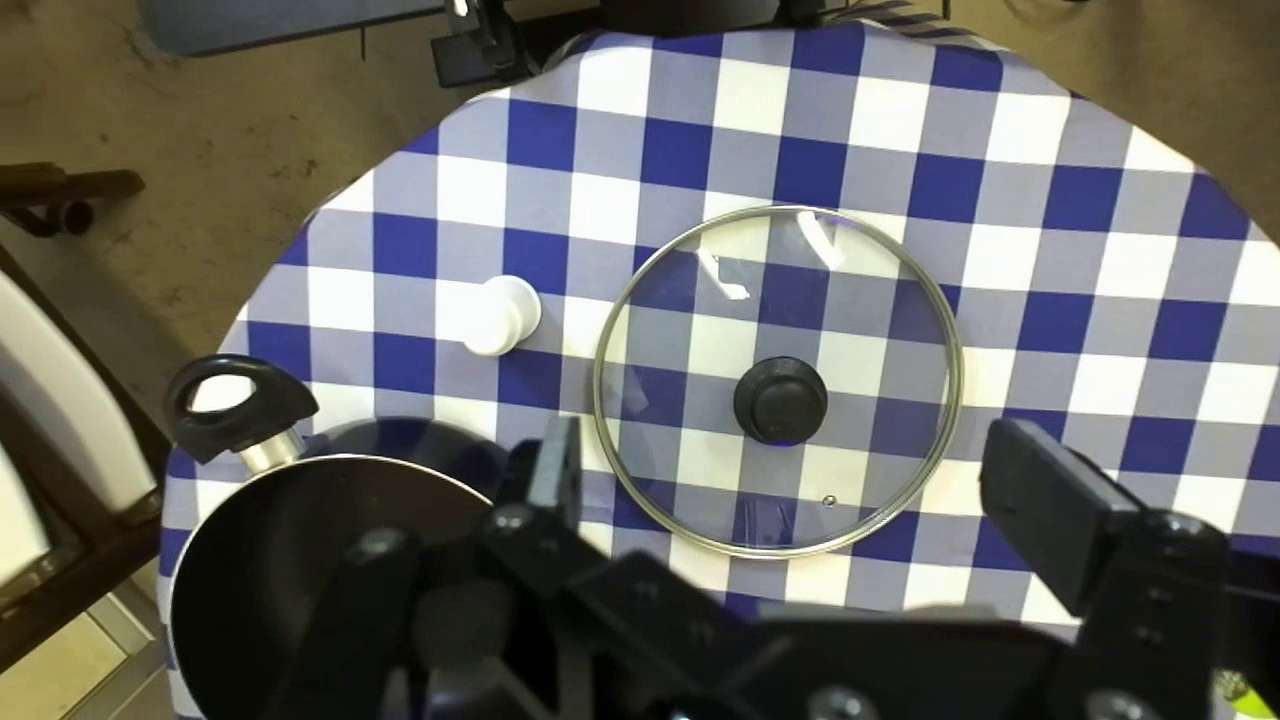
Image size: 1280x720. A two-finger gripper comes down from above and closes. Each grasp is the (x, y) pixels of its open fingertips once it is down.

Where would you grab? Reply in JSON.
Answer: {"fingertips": [[720, 418], [833, 370]]}

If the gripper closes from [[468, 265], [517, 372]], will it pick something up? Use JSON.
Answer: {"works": true}

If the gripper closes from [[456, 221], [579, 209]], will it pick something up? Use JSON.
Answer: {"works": false, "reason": "misses"}

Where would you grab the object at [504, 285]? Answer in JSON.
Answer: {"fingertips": [[461, 280], [528, 359]]}

